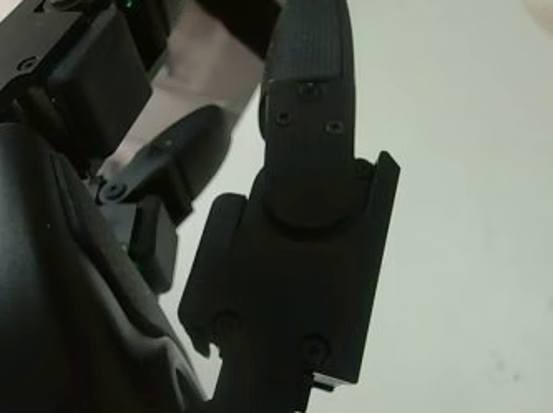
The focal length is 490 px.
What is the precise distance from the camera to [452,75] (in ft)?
0.97

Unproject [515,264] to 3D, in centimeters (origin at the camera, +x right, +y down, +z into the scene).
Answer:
(10.3, 2.6, 22.8)

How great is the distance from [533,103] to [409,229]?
0.272 ft

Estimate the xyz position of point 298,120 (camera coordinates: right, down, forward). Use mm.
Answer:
(4, -15, 89)

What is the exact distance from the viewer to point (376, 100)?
351 mm

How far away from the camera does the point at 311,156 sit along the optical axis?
0.288 ft

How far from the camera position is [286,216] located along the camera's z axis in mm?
85

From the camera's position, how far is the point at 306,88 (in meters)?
0.09

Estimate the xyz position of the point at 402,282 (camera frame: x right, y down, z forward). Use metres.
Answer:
(0.068, 0.042, 0.278)

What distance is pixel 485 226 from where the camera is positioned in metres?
0.25

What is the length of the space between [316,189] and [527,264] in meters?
0.17

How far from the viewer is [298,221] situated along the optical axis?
8.5cm

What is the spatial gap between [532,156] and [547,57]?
4.8 centimetres

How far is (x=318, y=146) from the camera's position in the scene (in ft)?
0.29

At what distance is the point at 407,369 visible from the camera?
25.7 cm
